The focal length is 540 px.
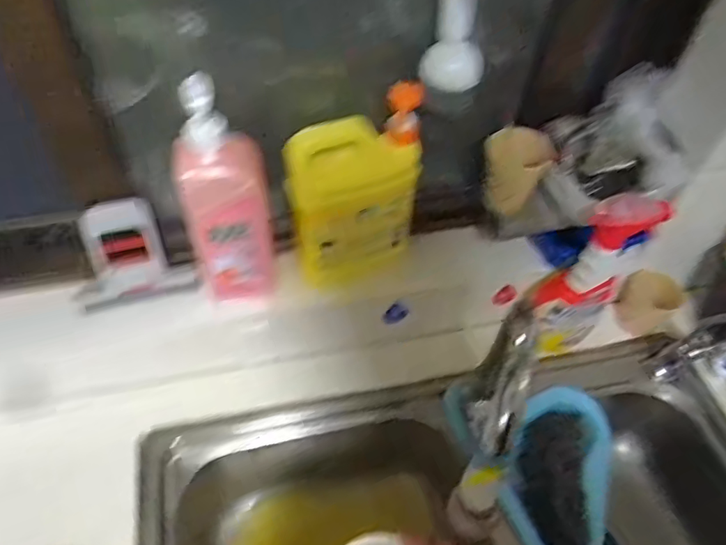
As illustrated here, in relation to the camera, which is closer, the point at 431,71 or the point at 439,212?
the point at 431,71

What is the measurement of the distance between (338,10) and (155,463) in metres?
0.558

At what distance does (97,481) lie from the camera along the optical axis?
2.605 ft

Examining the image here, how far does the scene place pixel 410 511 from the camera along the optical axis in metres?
0.738

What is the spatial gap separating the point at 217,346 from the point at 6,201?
349 millimetres

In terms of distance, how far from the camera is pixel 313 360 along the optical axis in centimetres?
85.8

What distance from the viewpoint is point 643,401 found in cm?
80.1

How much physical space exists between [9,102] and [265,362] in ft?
1.627

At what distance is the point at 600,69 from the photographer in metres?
0.649

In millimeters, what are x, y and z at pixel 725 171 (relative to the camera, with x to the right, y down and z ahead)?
(557, -155, 837)

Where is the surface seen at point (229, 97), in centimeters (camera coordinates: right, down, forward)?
(-15.5, -20.2, 63.2)

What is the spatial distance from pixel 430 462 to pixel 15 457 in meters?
0.565

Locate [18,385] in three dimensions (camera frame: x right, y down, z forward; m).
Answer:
(-0.477, 0.157, 0.755)

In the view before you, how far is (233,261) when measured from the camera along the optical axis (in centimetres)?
63.0

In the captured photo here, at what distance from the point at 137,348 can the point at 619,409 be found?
0.746 m

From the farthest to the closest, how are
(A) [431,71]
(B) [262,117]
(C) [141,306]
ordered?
(C) [141,306], (B) [262,117], (A) [431,71]

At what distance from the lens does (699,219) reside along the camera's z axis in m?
0.863

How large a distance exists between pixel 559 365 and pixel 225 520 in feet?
1.840

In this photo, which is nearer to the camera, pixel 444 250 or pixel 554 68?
pixel 554 68

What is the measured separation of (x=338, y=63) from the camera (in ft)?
1.917

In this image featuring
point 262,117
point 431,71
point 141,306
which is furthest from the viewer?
point 141,306

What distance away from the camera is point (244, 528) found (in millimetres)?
773

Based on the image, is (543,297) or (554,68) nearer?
(554,68)
